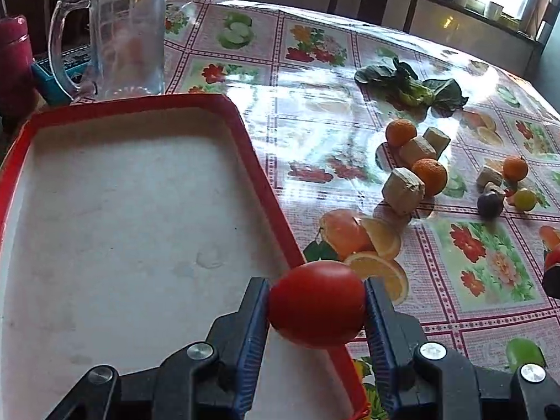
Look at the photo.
**How far off is the red-rimmed white tray located at (131, 224) from the red tomato located at (318, 304)?
(1) 656 millimetres
(2) 339 millimetres
(3) 1270 millimetres
(4) 175 millimetres**
4

**How wide do my fingers need to spread to hold the red tomato located at (318, 304)?
(1) 15 millimetres
(2) 32 millimetres**
2

**Which object, the red tomato located at (318, 304) or the red-rimmed white tray, has more distance to the camera?
(1) the red-rimmed white tray
(2) the red tomato**
1

